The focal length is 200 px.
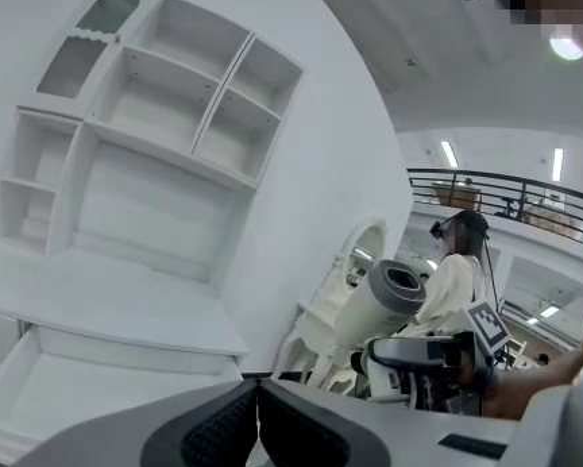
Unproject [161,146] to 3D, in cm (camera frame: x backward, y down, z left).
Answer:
(-63.0, -33.2, 44.3)

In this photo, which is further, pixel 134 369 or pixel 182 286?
pixel 182 286

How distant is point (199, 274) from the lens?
3.165 feet

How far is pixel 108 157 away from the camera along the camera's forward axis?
0.676 metres

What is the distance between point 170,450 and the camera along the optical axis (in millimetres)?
30

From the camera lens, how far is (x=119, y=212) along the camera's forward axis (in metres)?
0.727

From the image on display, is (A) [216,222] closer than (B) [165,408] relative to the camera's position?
No

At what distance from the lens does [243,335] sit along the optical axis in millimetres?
1168

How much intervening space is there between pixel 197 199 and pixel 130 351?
736mm

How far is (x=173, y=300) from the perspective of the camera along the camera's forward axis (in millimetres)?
624

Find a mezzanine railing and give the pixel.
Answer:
(506, 192)

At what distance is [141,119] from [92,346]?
929mm

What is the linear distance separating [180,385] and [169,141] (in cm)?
98.3

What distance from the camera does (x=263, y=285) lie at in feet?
3.925

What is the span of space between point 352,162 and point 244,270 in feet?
3.461

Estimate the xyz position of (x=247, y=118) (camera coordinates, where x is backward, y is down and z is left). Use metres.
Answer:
(-0.912, -0.547, 0.186)

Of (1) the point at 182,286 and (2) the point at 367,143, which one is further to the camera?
(2) the point at 367,143

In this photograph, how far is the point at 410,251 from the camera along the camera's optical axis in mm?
4714
